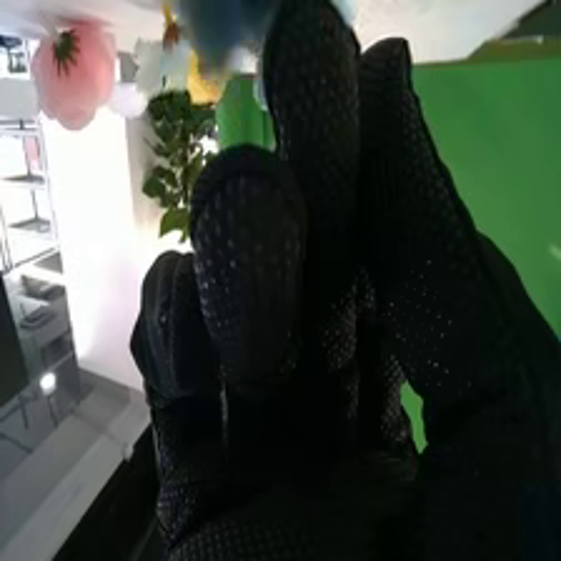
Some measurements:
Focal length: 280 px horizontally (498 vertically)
Could you work out the distance between the white flower located at x=154, y=66 and the spot at pixel x=141, y=524?
[A] 3.40 m [B] 6.75 m
Answer: [A]
Which is at less depth: the spot at pixel x=31, y=291 or the white flower located at x=154, y=66?
[A] the white flower located at x=154, y=66 [B] the spot at pixel x=31, y=291
Answer: [A]
Does the spot at pixel x=86, y=499 lie beyond 2 m of the camera?
[A] Yes [B] No
Answer: [A]
How much distance separates the camera from the spot at pixel x=11, y=329?
[A] 0.75 m [B] 1.26 m [C] 2.12 m
Answer: [A]
Give me the depth of the spot at pixel x=111, y=454.
[A] 2.71 m [B] 0.30 m [C] 1.30 m [D] 0.62 m
Answer: [A]
need distance the spot at pixel x=86, y=499 to the spot at pixel x=31, y=291
[A] 10.42 m [B] 21.29 m [C] 5.10 m [D] 2.49 m
Answer: [D]
How far is the spot at pixel x=133, y=301 from me, looking through this camera?
[A] 1.80 m [B] 1.16 m [C] 0.75 m [D] 2.77 m
Answer: [D]
